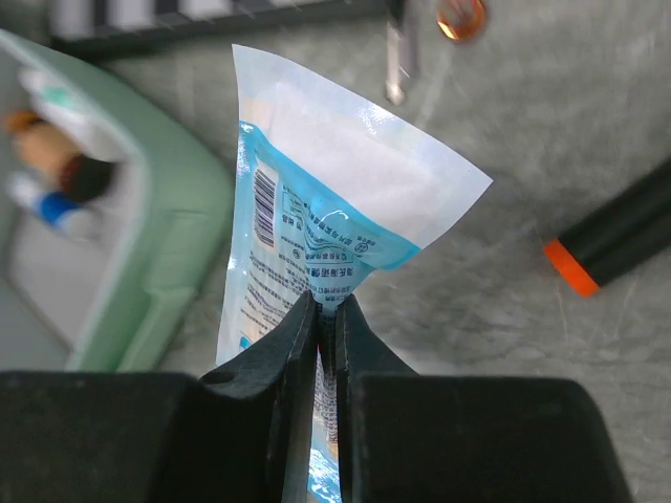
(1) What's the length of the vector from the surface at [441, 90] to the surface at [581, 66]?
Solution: roughly 2.9 inches
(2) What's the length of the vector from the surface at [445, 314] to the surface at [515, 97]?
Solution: roughly 5.2 inches
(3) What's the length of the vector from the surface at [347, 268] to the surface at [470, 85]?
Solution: roughly 6.6 inches
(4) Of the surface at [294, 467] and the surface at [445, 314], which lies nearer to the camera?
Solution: the surface at [294, 467]
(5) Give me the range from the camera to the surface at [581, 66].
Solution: roughly 8.5 inches
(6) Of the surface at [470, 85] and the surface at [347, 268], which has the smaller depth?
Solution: the surface at [347, 268]
